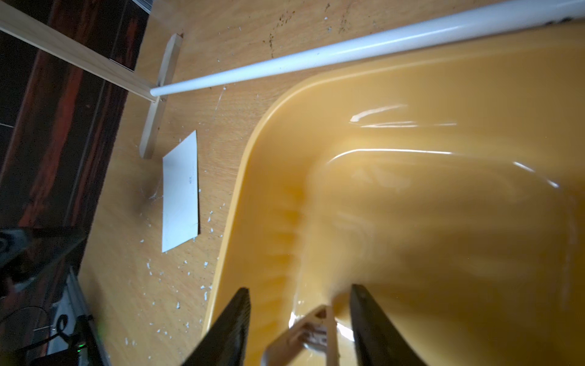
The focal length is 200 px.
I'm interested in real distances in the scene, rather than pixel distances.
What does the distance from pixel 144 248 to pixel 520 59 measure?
1.407ft

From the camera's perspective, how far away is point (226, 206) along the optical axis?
0.225 metres

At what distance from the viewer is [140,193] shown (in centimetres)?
37.0

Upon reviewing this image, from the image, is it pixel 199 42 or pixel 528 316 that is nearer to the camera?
pixel 528 316

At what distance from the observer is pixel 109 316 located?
1.171 feet

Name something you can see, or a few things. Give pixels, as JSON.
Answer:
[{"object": "loose clothespin", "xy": [311, 329]}]

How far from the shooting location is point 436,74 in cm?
8.5

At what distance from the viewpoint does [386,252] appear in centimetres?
12.4

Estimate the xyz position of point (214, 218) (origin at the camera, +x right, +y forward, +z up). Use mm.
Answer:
(-94, 234, -40)

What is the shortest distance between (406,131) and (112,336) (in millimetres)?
500

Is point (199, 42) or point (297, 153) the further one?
point (199, 42)

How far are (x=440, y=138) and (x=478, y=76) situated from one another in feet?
0.125

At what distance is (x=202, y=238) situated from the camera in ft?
0.791

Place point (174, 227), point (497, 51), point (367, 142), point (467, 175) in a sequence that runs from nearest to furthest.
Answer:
point (497, 51)
point (467, 175)
point (367, 142)
point (174, 227)

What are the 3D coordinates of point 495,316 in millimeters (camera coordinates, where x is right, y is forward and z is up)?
(92, 95, -59)

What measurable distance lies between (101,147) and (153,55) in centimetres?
31.4

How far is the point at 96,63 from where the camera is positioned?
302 mm

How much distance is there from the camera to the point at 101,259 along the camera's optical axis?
16.94 inches
